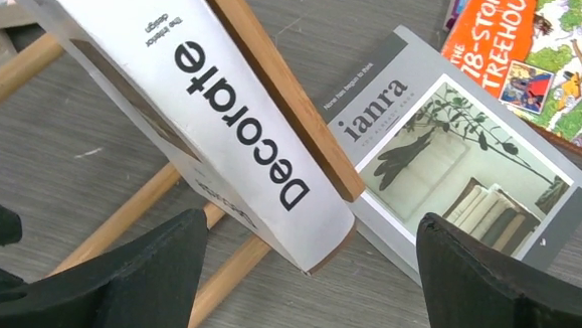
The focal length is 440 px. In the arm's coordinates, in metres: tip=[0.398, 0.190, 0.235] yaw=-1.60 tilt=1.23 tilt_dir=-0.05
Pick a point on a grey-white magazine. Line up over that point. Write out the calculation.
Grey-white magazine: at (451, 159)
Going straight down, the gripper lands at: (302, 252)
Error right in the picture ≈ 0.124 m
Error up in the picture ≈ 0.094 m
Picture right, in the arm's axes = (cos(yaw), sin(yaw)) = (cos(-1.60), sin(-1.60)) = (-0.029, -1.000)
Picture up, in the arm's axes = (-sin(yaw), cos(yaw)) = (1.000, -0.029)
Move = error right * picture right + error up * picture up = 0.124 * (-0.029, -1.000) + 0.094 * (1.000, -0.029) = (0.090, -0.127) m
Goal = tip + move = (0.398, 0.190) + (0.090, -0.127) = (0.488, 0.063) m
Length of the move = sqrt(0.090^2 + (-0.127)^2) = 0.156 m
Already lined up (within 0.02 m)? 0.156 >= 0.02, so no
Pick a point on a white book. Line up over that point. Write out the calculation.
White book: at (143, 33)
Going straight down, the gripper lands at: (302, 252)
Error right in the picture ≈ -0.057 m
Error up in the picture ≈ 0.059 m
Picture right, in the arm's axes = (cos(yaw), sin(yaw)) = (cos(-1.60), sin(-1.60)) = (-0.029, -1.000)
Picture up, in the arm's axes = (-sin(yaw), cos(yaw)) = (1.000, -0.029)
Move = error right * picture right + error up * picture up = -0.057 * (-0.029, -1.000) + 0.059 * (1.000, -0.029) = (0.061, 0.055) m
Goal = tip + move = (0.398, 0.190) + (0.061, 0.055) = (0.459, 0.245) m
Length of the move = sqrt(0.061^2 + 0.055^2) = 0.082 m
Already lined up (within 0.02 m)? 0.082 >= 0.02, so no
